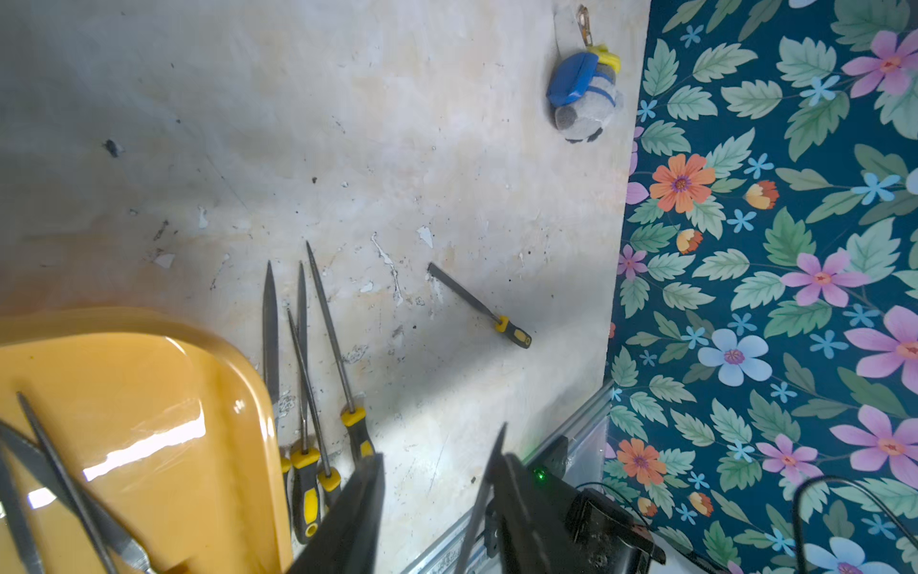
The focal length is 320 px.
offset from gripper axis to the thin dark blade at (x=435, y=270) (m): left: 0.010; down: 0.023
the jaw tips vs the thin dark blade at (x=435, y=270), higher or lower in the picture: lower
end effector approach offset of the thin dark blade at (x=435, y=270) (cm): 18.9
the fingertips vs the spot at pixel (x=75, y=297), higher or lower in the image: lower
